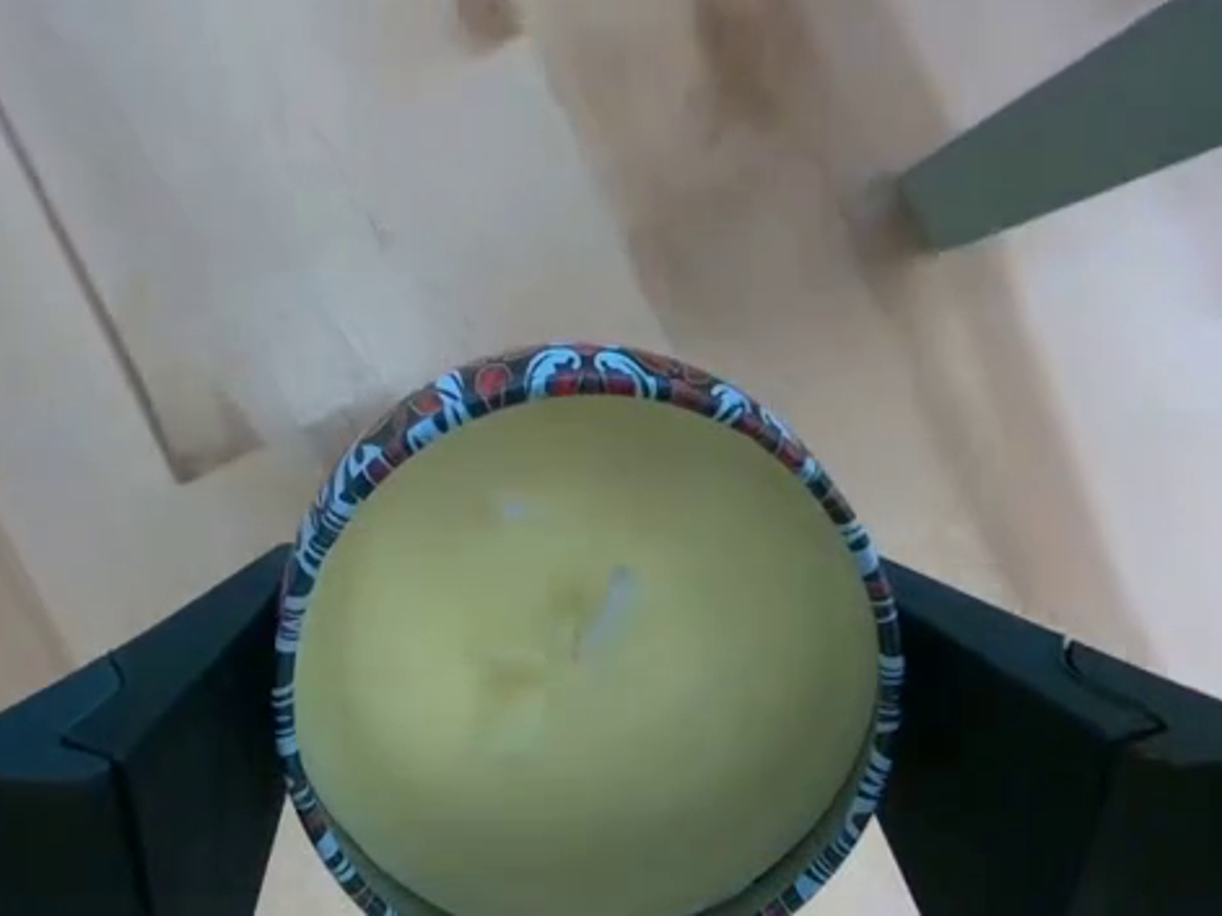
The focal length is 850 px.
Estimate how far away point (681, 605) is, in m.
0.087
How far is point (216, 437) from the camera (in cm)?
14.7
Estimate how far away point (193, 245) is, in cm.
14.4
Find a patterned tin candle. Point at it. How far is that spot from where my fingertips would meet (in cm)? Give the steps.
Where the fingertips would meet: at (581, 588), depth ≈ 10.9 cm
Patterned tin candle: at (592, 647), depth ≈ 8.8 cm
Forward = object depth − fingertip depth = 8.8 − 10.9 = -2.1 cm
Right of the fingertips ≈ -0.1 cm
Down from the fingertips ≈ 0.2 cm
Straight-line distance = √(forward² + right² + down²) = √((-2.1)² + (-0.1)² + 0.2²) = 2.1 cm
